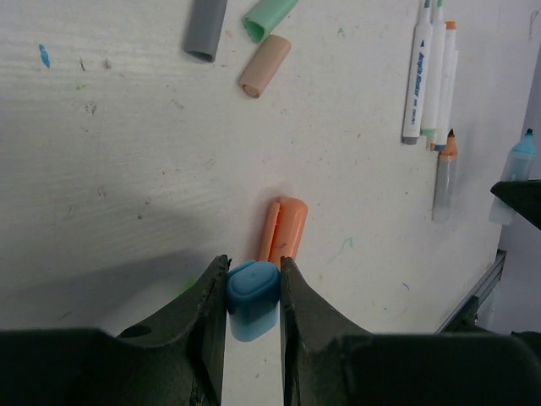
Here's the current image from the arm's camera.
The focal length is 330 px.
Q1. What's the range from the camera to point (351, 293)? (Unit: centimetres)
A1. 28 centimetres

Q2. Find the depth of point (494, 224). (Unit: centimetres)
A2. 61 centimetres

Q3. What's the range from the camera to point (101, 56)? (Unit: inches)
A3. 5 inches

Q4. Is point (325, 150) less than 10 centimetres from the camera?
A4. no

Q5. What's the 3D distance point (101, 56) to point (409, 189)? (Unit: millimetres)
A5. 278 millimetres

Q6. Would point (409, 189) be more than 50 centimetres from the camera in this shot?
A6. no

